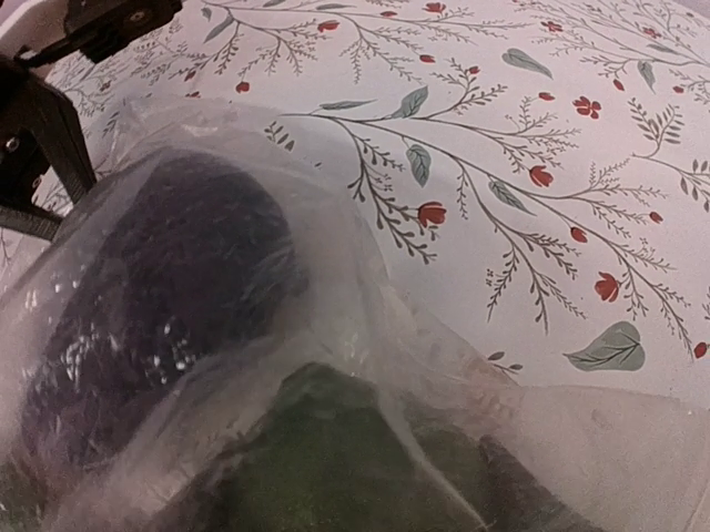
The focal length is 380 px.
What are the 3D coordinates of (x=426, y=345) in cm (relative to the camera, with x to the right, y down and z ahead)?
(2.4, 2.8, 12.8)

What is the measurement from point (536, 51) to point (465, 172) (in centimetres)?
10.9

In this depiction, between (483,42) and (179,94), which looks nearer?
(483,42)

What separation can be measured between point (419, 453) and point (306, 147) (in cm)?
14.1

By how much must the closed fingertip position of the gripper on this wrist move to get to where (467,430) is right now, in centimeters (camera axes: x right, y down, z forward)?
(3.5, 0.3, 2.0)

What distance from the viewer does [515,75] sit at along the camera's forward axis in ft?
0.578

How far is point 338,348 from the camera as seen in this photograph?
129 millimetres

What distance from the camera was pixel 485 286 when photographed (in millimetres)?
134

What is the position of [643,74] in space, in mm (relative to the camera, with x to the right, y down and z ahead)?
(177, -117, 166)

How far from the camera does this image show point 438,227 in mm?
147

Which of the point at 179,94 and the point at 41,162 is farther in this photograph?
the point at 179,94

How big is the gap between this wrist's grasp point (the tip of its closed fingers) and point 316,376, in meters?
0.038

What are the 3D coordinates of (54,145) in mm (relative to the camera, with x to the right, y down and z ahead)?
(-125, -49, 116)

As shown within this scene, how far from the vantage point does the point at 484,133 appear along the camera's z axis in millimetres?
162

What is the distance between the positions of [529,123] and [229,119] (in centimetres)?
16.0

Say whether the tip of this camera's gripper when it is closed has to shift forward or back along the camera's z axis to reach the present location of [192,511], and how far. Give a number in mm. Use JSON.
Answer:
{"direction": "back", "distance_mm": 35}

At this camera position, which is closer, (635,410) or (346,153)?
(635,410)

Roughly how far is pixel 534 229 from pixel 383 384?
0.275ft

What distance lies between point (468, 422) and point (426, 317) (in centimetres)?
4.0

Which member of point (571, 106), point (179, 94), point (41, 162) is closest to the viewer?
point (41, 162)

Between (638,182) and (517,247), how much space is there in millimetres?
76

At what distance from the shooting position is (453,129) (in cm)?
16.6

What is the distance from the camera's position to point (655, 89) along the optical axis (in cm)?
16.1

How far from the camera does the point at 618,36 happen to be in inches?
7.20

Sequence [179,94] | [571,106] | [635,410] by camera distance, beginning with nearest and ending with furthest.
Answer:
[635,410] → [571,106] → [179,94]

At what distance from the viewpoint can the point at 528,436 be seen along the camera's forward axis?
0.362 ft

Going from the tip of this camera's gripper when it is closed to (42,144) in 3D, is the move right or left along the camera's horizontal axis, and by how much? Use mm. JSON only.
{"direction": "left", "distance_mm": 131}
